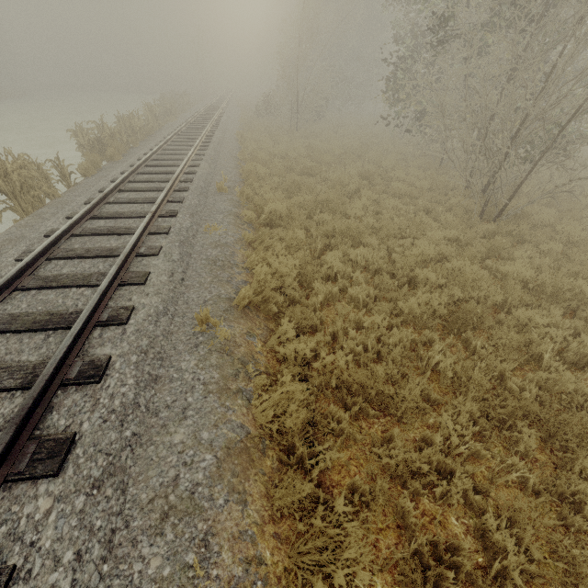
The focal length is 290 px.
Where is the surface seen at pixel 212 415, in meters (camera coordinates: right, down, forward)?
(-0.92, 1.37, 3.31)

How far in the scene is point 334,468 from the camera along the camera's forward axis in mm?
3418

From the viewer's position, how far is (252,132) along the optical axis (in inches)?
763

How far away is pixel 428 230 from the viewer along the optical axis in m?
8.24

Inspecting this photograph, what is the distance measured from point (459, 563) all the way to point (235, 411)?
254 cm

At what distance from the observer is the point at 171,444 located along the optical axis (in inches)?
119

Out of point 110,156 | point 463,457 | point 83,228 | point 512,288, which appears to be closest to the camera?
point 463,457

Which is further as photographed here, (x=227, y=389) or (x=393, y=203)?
(x=393, y=203)

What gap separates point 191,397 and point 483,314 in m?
4.74

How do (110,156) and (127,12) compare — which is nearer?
(110,156)

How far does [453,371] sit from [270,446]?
276cm

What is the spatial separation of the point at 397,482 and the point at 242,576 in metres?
1.82

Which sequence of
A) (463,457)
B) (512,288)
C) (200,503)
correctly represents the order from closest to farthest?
(200,503)
(463,457)
(512,288)

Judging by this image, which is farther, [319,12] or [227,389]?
[319,12]

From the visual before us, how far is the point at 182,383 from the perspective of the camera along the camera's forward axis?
11.8 ft

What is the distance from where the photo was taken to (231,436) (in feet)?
10.4

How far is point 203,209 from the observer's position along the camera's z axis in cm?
823

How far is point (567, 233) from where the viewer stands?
7.82m

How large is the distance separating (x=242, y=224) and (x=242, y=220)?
0.25 metres

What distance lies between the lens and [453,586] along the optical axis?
236 centimetres

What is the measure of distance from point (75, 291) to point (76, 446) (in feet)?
9.33

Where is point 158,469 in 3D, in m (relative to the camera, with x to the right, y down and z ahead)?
(-1.30, 1.69, 2.82)

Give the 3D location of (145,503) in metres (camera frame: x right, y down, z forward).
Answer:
(-1.31, 1.86, 2.60)
